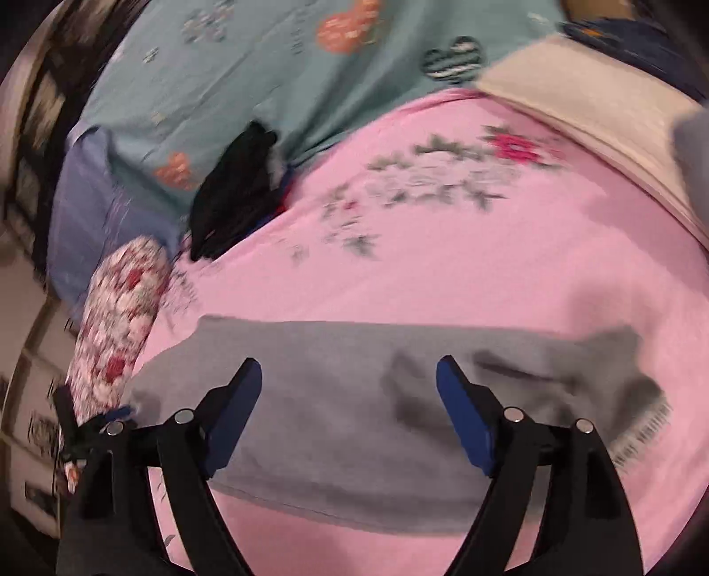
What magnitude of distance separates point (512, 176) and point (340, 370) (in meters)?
0.289

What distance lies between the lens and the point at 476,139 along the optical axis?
0.330m

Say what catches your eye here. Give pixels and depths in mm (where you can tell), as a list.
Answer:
- printed white cuff [638, 439]
- pants [333, 399]: 212 mm

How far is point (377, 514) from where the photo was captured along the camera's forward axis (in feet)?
0.452

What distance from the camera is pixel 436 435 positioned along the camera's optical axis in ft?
0.519

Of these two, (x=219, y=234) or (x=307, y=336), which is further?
(x=219, y=234)

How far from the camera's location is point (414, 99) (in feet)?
1.510

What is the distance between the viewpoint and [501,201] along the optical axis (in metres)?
0.253

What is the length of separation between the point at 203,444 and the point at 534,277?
0.787 ft

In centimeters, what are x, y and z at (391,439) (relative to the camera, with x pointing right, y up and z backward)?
(2.9, -10.6, -17.2)

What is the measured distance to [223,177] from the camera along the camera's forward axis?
17.85 inches

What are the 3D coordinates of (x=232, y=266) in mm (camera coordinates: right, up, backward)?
(-235, 47, -503)

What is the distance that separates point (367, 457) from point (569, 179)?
1.146 ft

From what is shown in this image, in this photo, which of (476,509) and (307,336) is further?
(307,336)

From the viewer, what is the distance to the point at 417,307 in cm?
23.8

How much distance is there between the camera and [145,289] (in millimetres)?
634

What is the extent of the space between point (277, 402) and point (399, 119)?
0.512m

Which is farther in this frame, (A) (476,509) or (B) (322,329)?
(B) (322,329)
